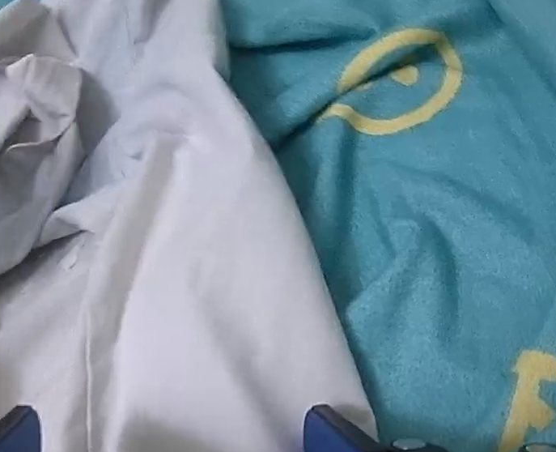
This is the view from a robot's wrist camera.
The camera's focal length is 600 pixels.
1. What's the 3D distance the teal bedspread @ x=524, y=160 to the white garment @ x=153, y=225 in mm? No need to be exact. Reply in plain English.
It comes to 141 mm.
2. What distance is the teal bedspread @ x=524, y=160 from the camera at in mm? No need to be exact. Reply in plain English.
Maybe 210 mm.
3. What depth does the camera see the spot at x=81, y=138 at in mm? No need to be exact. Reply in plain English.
Somewhere near 296 mm.
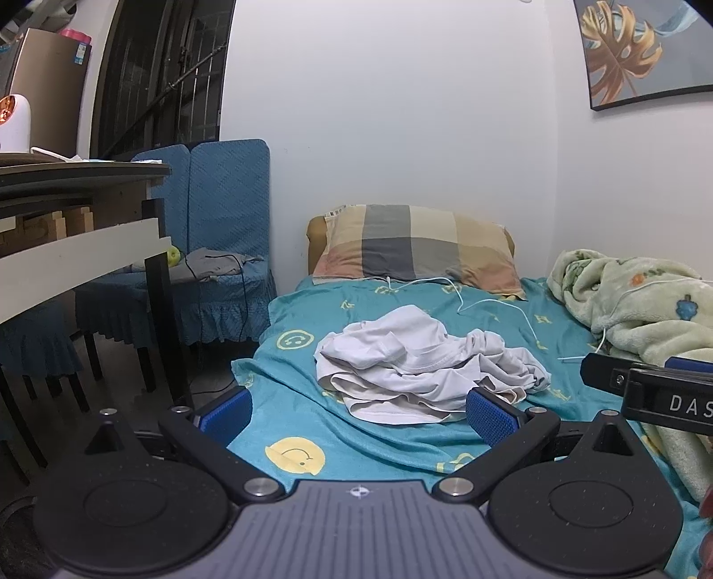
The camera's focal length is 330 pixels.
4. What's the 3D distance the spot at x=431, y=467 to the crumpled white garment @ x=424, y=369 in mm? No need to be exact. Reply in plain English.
It comes to 153 mm.
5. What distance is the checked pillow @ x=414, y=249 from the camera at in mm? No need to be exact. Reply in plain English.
Maybe 1137 mm.
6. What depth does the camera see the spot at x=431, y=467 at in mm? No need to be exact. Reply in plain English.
Somewhere near 327 mm.
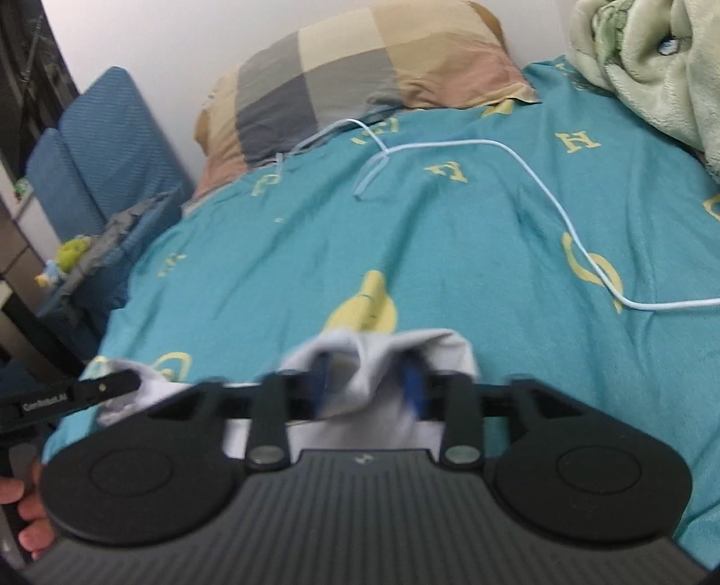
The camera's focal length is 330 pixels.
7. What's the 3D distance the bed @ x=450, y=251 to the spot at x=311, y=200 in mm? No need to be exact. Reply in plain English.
It comes to 198 mm.
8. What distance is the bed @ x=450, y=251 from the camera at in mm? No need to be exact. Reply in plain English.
Maybe 247 mm.
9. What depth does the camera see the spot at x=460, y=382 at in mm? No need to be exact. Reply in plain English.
Somewhere near 88 mm.
